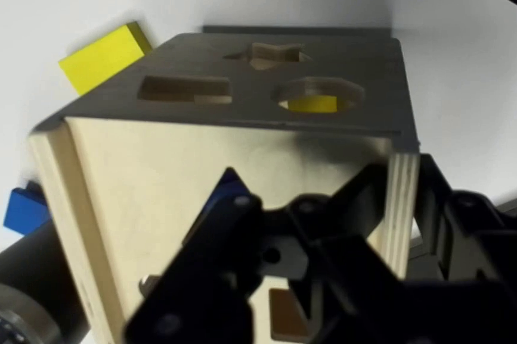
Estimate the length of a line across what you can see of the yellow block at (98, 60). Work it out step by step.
Actual span ≈ 6.2 cm
Opposite edges: (68, 79), (143, 34)
Apparent span = √((143 - 68)² + (79 - 34)²) = 87 px
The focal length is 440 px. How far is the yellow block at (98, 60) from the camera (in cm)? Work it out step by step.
Distance = focal length · actual span / apparent span = 440 · 6.2 / 87 = 31.4 cm
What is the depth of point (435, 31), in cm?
28.0
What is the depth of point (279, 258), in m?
0.10
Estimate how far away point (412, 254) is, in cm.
33.3
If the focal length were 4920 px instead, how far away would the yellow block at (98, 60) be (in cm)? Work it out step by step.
Distance = focal length · actual span / apparent span = 4920 · 6.2 / 87 = 350.6 cm
